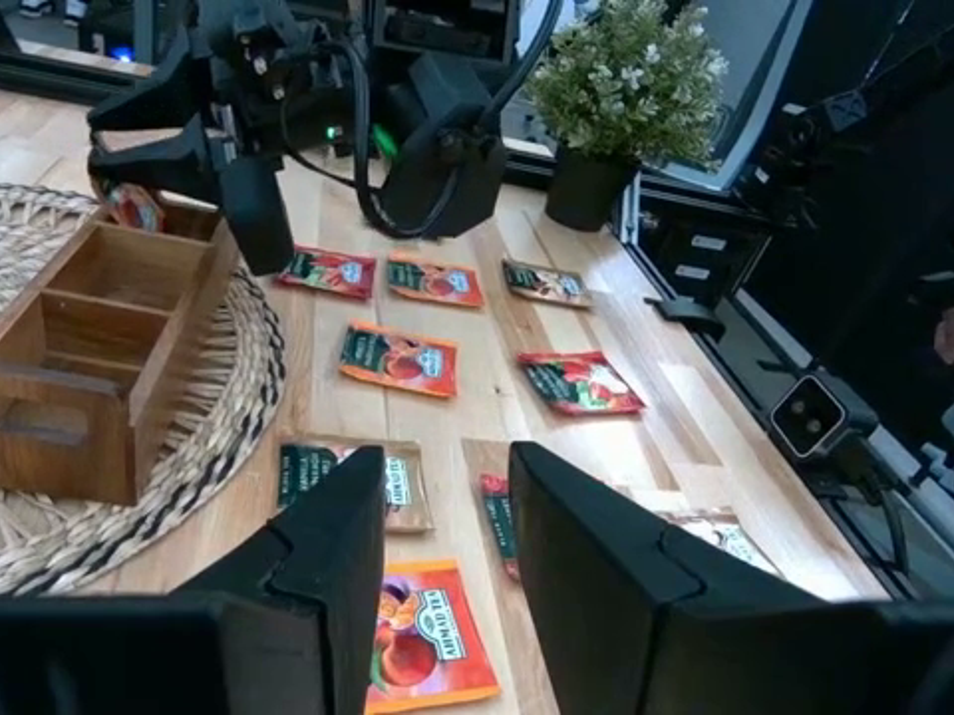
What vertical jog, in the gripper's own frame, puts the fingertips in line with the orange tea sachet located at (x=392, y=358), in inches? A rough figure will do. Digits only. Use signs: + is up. -3
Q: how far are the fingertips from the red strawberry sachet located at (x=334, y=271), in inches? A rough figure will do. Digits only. 16
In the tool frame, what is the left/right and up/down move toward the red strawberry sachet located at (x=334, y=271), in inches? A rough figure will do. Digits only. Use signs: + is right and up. [-2, -2]
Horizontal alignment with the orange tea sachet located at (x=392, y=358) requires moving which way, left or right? left
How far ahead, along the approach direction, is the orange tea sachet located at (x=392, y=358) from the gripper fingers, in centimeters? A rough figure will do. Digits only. 30
